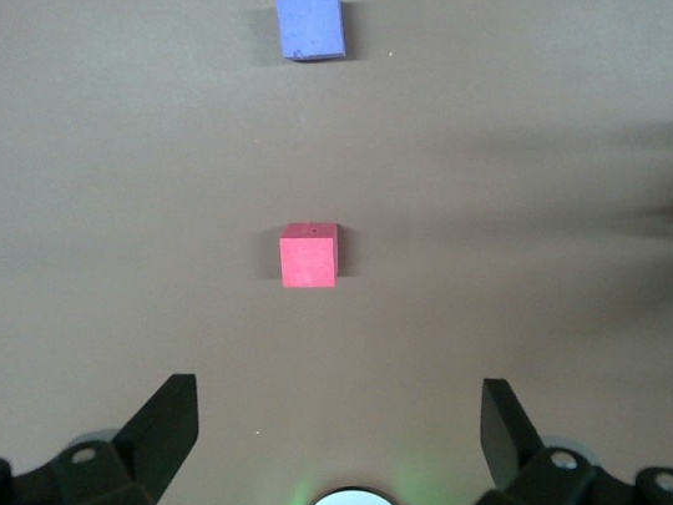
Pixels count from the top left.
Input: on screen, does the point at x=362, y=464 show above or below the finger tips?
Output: Below
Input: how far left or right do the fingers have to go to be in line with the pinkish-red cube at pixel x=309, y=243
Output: Left 5.8 centimeters
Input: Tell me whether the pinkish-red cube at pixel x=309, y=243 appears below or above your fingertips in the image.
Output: Above
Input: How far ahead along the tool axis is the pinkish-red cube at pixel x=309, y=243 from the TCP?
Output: Approx. 37.5 centimeters
